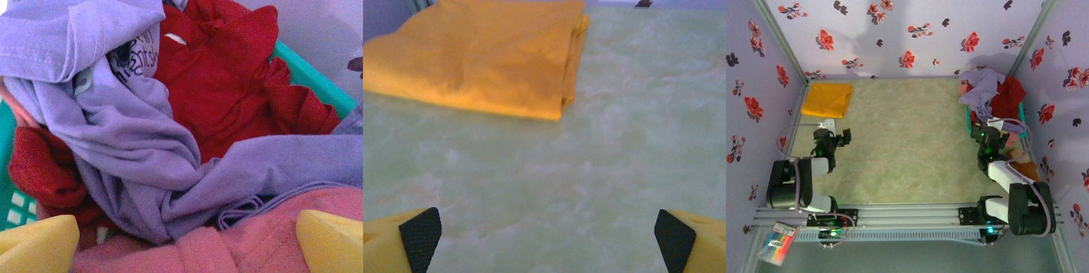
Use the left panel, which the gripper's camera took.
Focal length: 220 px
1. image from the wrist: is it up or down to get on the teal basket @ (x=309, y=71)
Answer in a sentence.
The gripper, to aim squarely at the teal basket @ (x=309, y=71), must move in the image up.
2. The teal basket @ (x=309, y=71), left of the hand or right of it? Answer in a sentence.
Aligning the TCP with the teal basket @ (x=309, y=71) requires a shift to the right.
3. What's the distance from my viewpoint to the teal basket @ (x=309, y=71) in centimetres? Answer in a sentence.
The depth at the teal basket @ (x=309, y=71) is 20.8 cm.
